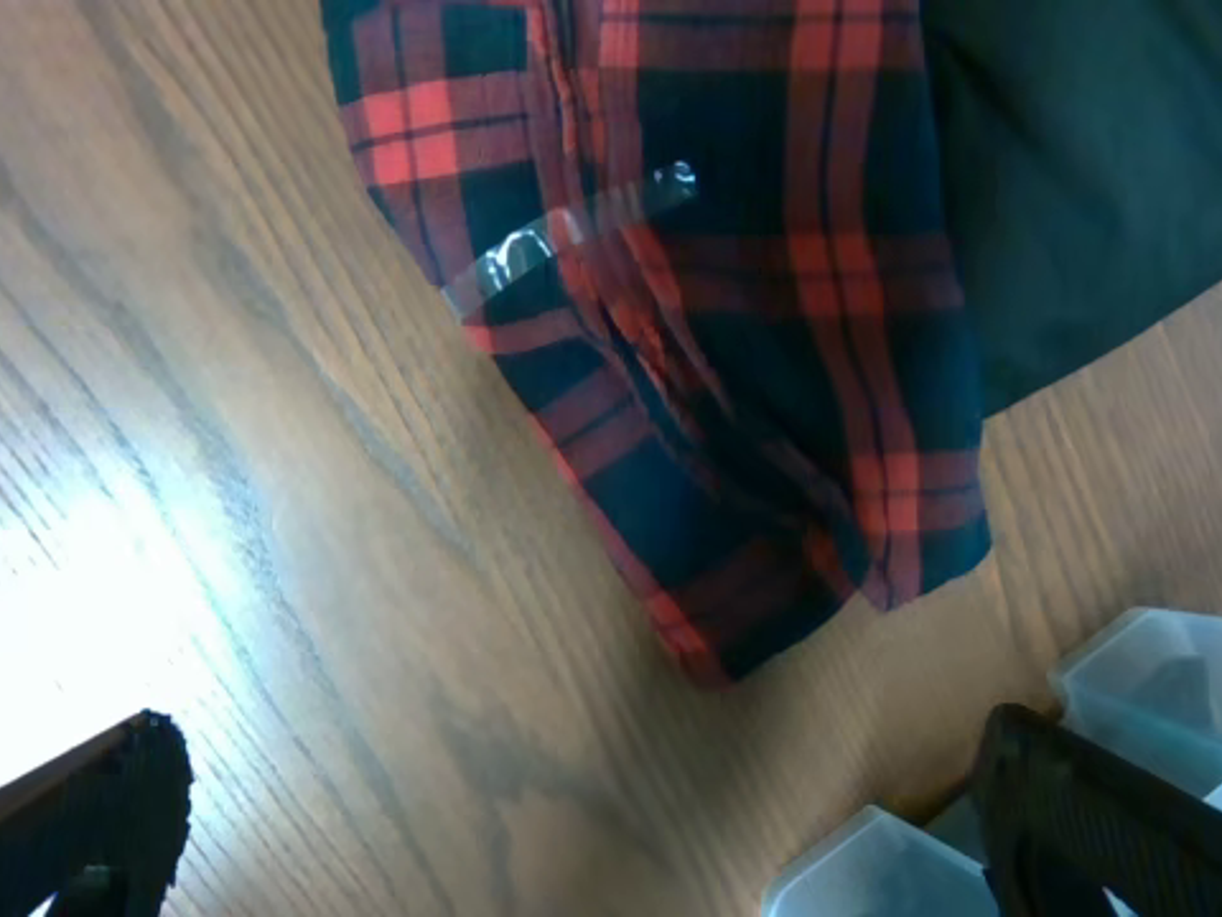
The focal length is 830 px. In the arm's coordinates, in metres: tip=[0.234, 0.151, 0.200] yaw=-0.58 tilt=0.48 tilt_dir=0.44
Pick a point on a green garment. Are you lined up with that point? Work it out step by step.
Green garment: at (1149, 151)
Going straight down, the gripper lands at: (404, 523)
Error right in the image ~ 0.271 m
Error up in the image ~ 0.142 m
Image right, in the arm's axes = (cos(yaw), sin(yaw)) = (cos(-0.58), sin(-0.58)) = (0.836, -0.548)
Image up, in the arm's axes = (-sin(yaw), cos(yaw)) = (0.548, 0.836)
Move = error right * image right + error up * image up = 0.271 * (0.836, -0.548) + 0.142 * (0.548, 0.836) = (0.304, -0.030) m
Goal = tip + move = (0.234, 0.151) + (0.304, -0.030) = (0.538, 0.121) m
Distance to move = sqrt(0.304**2 + (-0.030)**2) = 0.305 m
Lined up (within 0.02 m)? 0.305 >= 0.02, so no
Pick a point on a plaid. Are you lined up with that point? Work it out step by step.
Plaid: at (729, 345)
Going straight down, the gripper lands at: (404, 523)
Error right in the image ~ 0.100 m
Error up in the image ~ 0.063 m
Image right, in the arm's axes = (cos(yaw), sin(yaw)) = (cos(-0.58), sin(-0.58)) = (0.836, -0.548)
Image up, in the arm's axes = (-sin(yaw), cos(yaw)) = (0.548, 0.836)
Move = error right * image right + error up * image up = 0.100 * (0.836, -0.548) + 0.063 * (0.548, 0.836) = (0.118, -0.002) m
Goal = tip + move = (0.234, 0.151) + (0.118, -0.002) = (0.352, 0.149) m
Distance to move = sqrt(0.118**2 + (-0.002)**2) = 0.118 m
Lined up (within 0.02 m)? 0.118 >= 0.02, so no
